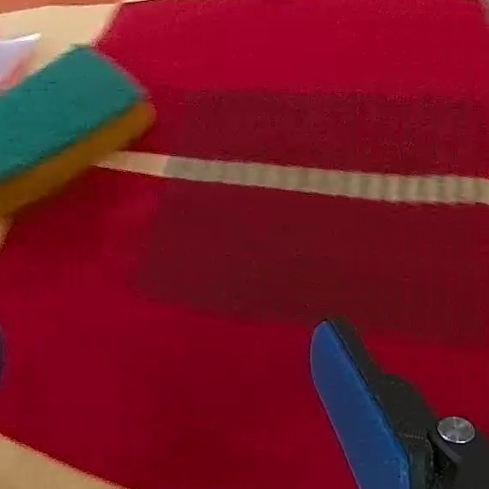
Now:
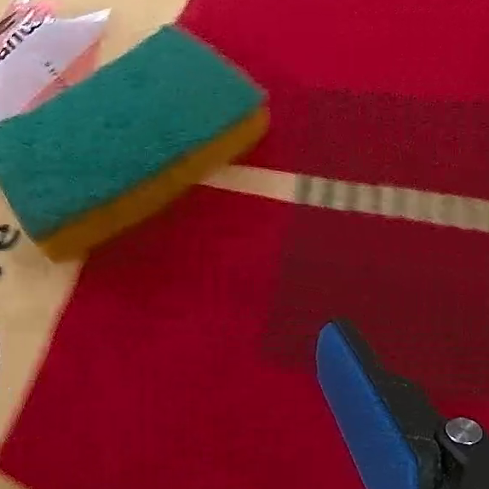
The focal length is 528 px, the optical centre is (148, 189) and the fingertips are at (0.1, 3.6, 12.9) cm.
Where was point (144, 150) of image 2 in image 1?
[50, 135]
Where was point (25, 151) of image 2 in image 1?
out of view
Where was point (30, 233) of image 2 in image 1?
out of view
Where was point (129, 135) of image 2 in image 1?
[39, 125]
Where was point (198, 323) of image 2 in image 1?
[91, 269]
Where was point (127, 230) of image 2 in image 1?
[40, 199]
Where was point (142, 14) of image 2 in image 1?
[66, 36]
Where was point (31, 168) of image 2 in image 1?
out of view
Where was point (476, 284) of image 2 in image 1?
[321, 235]
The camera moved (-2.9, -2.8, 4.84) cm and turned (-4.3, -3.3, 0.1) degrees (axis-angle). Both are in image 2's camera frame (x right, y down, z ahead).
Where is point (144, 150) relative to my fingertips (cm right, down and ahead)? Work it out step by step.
In image 1: (50, 135)
Lens distortion: small
Corrected for the turn = (50, 135) rotated by (4.3, 3.3, -0.1) degrees = (80, 95)
Disparity in x = 80 - 144 = -64 px
Pixels from centre = 80 - 148 = -68 px
Depth = (focal length * move right - pixels from centre * move ahead) / disparity = (528 * (-2.9) - (-68) * 4.84) / (-64) = (-1531.2 - (-329.12)) / (-64) = -1202.08 / (-64) = 18.8 cm
Right of the camera = (x - centre x) * depth / focal length = (144 - 148) * 18.8 / 528 = -0.1 cm
Down from the camera = (y - centre y) * depth / focal length = (150 - 189) * 18.8 / 528 = -1.4 cm
Offset = (right, down, depth) - fingertips = (-0.1, -1.4, 18.8) - (0.1, 3.6, 12.9) = (-0.2, -5.0, 5.9) cm
Would closing now pinch that exact spot? no
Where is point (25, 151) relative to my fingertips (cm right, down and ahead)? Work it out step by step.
In image 1: out of view, so can't triangulate
Depth ≈ 19.8 cm
Right of the camera = (x - centre x) * depth / focal length = (25 - 148) * 19.8 / 528 = -4.6 cm
Down from the camera = (y - centre y) * depth / focal length = (151 - 189) * 19.8 / 528 = -1.4 cm
Offset = (right, down, depth) - fingertips = (-4.6, -1.4, 19.8) - (0.1, 3.6, 12.9) = (-4.7, -5.0, 6.9) cm
Would closing now pinch that exact spot? no
